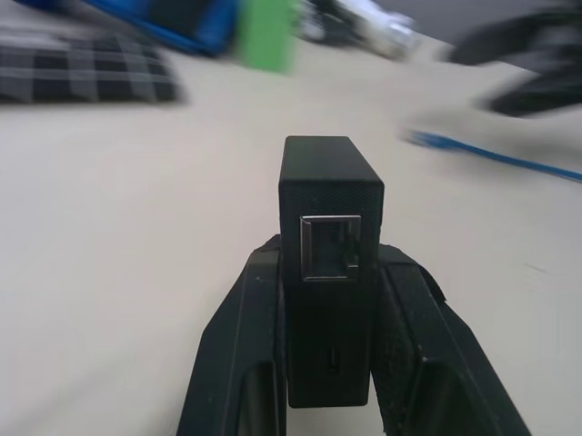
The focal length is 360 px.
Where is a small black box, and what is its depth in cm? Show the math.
Pixel: (330, 190)
Edges: (281, 271), (376, 271)
Span in the image = 376 - 281 = 95 px
Actual span ~ 1.9 cm
Depth = focal length * actual span / span in the image = 360 * 1.9 / 95 = 7.2 cm
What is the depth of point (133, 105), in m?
0.254
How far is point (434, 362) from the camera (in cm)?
5.8
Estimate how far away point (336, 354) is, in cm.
7.6
